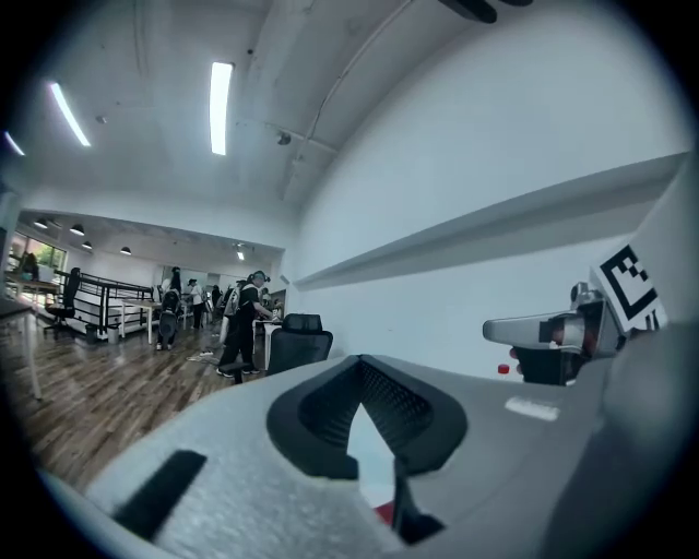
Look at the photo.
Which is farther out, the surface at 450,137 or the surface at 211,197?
The surface at 211,197.
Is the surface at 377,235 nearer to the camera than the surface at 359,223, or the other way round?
The surface at 377,235.
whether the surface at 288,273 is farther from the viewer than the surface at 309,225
Yes.
